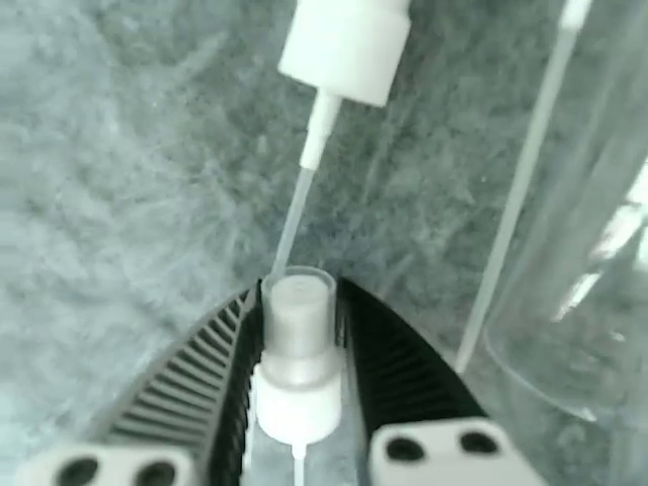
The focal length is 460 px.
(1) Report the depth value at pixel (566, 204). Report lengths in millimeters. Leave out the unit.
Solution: 123
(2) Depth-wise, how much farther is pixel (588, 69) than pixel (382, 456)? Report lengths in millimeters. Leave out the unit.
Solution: 39
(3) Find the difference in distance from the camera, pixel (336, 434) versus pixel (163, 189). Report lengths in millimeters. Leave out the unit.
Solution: 25
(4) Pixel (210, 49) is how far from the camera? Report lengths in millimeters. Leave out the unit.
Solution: 115
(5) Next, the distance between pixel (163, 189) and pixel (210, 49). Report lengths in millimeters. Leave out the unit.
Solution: 39
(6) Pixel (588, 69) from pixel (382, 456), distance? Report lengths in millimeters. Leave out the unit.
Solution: 103
